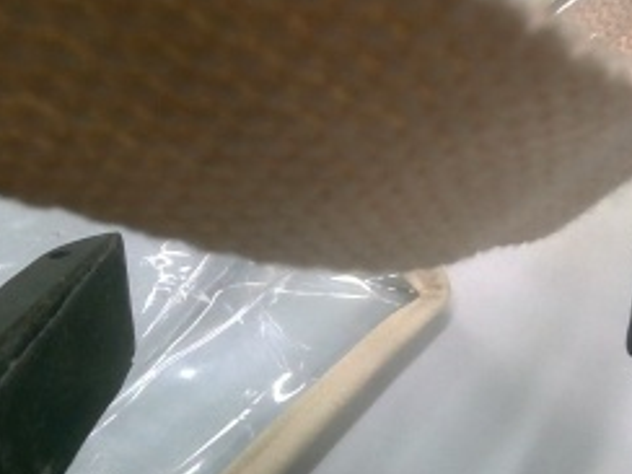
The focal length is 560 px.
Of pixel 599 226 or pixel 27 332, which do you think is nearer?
pixel 27 332

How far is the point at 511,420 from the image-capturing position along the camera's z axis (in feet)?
0.51

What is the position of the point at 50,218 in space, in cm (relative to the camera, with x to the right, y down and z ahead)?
(-8.7, -0.6, 18.4)

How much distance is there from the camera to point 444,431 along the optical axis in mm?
150

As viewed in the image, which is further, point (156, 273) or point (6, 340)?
point (156, 273)

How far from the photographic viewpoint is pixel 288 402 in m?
0.15

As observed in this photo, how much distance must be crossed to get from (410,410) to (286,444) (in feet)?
0.12

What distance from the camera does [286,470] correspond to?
0.13m

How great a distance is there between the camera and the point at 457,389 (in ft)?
0.52

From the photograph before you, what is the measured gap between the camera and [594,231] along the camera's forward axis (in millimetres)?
207

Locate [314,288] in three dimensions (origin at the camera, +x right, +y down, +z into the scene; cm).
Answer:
(0.0, 1.6, 17.2)

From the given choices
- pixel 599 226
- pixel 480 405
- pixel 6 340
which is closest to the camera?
pixel 6 340

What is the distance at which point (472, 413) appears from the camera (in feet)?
0.51

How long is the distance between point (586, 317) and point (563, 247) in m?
0.03

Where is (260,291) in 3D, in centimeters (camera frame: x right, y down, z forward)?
(-1.7, 1.6, 17.0)

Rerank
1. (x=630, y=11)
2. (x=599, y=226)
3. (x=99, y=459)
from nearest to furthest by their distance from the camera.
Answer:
(x=630, y=11) → (x=99, y=459) → (x=599, y=226)

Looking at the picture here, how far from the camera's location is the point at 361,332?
163 millimetres

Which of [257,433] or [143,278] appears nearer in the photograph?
[257,433]

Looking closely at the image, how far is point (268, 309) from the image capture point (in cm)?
16.6

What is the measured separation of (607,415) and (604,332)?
29mm

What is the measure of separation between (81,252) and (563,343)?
0.14 meters

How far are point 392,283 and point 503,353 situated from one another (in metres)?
0.04

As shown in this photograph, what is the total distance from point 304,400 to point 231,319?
34 millimetres
